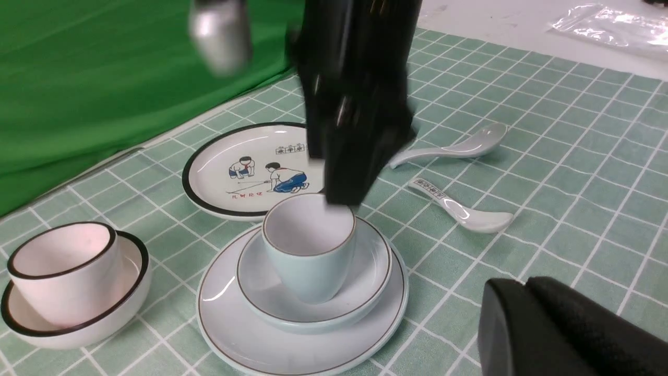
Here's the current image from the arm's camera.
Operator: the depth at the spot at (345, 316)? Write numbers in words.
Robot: three hundred forty-two millimetres
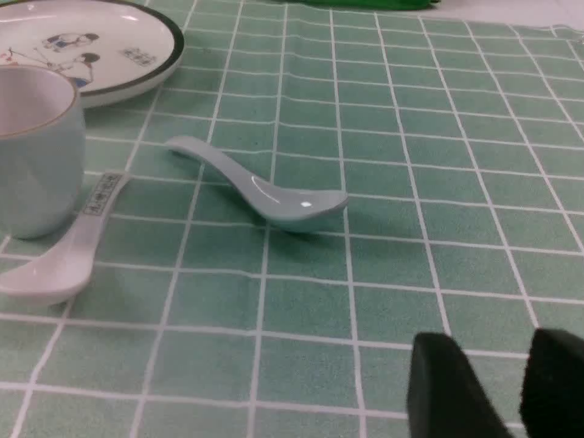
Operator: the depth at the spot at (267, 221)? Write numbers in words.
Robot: three hundred forty-three millimetres
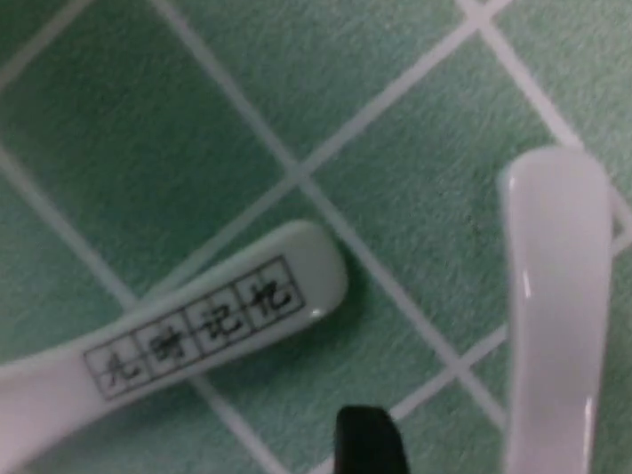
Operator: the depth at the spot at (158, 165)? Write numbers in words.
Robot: one hundred forty-four millimetres
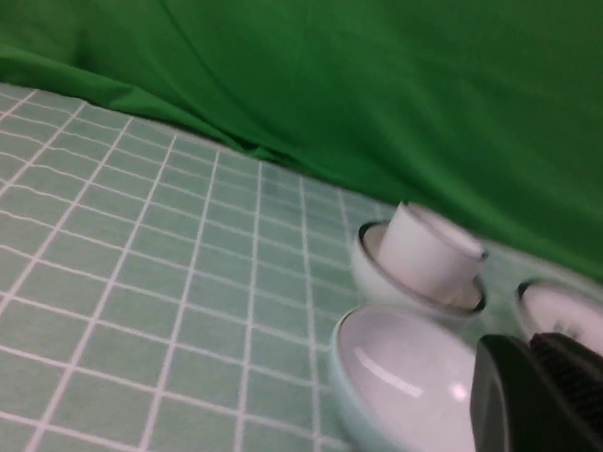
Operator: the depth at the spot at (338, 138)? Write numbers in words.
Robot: six hundred forty-six millimetres
